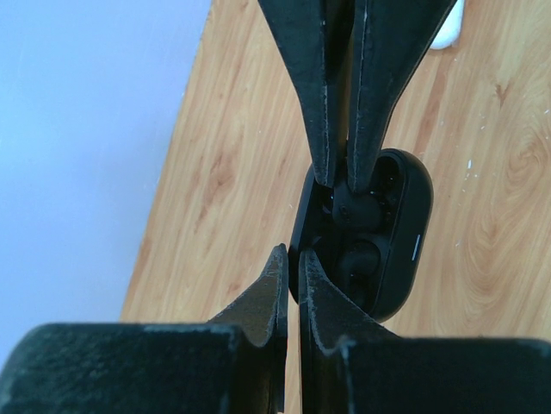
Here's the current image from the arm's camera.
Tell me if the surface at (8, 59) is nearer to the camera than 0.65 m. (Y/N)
Y
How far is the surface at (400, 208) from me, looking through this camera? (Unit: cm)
12.8 cm
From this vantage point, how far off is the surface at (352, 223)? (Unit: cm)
13.3 cm
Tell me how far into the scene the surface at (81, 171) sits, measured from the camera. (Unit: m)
0.577 m
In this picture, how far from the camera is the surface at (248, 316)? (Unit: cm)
8.1 cm
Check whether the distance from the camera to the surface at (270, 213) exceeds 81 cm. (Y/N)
N
